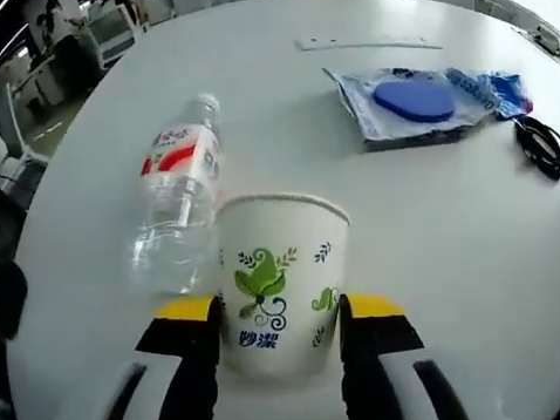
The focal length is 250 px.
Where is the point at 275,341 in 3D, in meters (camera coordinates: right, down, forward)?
(-0.002, 0.054, 0.091)

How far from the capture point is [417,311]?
13.3 cm

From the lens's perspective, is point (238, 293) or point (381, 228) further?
point (381, 228)

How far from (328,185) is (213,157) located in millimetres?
90

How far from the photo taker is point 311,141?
21.7 cm

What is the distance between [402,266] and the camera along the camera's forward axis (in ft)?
0.491

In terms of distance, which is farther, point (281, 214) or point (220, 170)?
point (220, 170)

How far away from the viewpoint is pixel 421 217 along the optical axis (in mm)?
166

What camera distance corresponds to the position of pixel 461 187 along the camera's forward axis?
6.80 inches

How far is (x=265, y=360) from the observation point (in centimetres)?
9.0

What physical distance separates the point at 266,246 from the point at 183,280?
0.308ft

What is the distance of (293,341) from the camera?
0.092 m

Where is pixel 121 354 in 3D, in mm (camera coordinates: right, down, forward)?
(-117, 112, 134)

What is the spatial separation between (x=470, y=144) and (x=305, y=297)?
0.235 meters

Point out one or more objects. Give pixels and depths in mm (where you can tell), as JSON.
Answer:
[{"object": "clear water bottle", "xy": [173, 208]}, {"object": "thin white strip", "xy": [367, 43], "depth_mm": 325}, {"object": "white paper cup", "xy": [278, 272], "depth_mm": 94}, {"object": "coiled black cable", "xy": [543, 147]}, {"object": "white table", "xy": [461, 249], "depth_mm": 147}]

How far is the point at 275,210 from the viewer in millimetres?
98

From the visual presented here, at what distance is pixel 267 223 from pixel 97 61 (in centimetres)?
270.7

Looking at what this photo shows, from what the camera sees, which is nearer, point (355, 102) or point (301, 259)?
point (301, 259)
